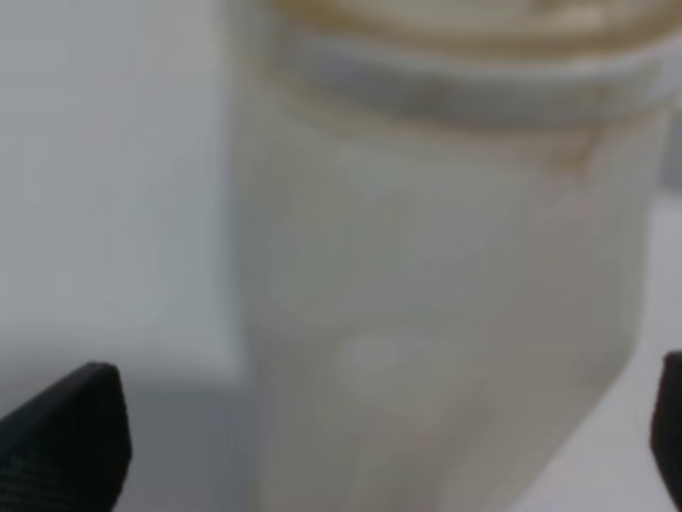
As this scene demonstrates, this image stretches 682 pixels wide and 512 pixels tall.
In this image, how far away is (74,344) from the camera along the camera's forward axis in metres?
0.130

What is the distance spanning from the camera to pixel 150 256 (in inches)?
5.92

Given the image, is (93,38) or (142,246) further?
(93,38)

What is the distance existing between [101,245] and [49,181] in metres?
0.027

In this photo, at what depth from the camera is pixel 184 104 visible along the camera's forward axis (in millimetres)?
195

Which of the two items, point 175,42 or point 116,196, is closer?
point 116,196

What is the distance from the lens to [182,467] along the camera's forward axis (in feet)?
0.376

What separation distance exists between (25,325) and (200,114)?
0.086 m

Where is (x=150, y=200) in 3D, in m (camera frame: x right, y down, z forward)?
(-0.048, -0.013, 0.165)

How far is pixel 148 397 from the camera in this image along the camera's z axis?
0.123 m

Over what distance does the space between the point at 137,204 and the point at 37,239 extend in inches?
0.97

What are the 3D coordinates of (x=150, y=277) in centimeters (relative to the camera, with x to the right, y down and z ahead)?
(-4.2, 0.6, 14.5)

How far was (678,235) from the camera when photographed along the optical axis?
0.576 ft

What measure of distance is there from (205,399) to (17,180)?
0.080 metres

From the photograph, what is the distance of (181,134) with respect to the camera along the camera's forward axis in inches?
7.28

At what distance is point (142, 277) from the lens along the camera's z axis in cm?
14.5

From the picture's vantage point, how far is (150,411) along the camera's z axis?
0.399 ft

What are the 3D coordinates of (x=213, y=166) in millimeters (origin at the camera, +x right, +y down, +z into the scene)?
(-34, -23, 177)

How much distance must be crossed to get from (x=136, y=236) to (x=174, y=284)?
0.72 inches

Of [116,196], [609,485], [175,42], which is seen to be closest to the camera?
[609,485]

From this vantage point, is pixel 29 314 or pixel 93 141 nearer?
pixel 29 314

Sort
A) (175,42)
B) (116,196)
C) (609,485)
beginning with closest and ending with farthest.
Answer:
(609,485)
(116,196)
(175,42)
